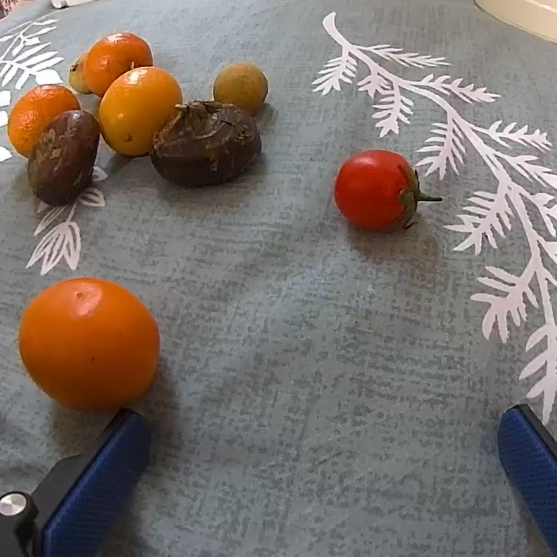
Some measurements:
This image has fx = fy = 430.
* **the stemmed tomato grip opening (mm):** 28
